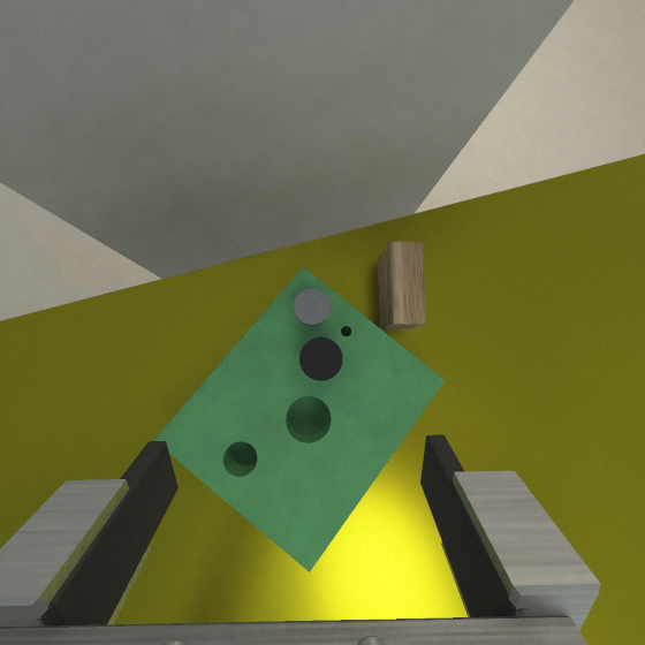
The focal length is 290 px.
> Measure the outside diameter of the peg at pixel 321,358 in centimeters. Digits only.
3.9
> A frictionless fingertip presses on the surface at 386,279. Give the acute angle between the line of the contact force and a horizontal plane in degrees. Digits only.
1
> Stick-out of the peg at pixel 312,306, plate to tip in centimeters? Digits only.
1.0
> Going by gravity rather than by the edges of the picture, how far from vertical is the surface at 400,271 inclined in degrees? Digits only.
90
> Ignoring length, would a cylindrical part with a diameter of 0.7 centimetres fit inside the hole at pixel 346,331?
yes
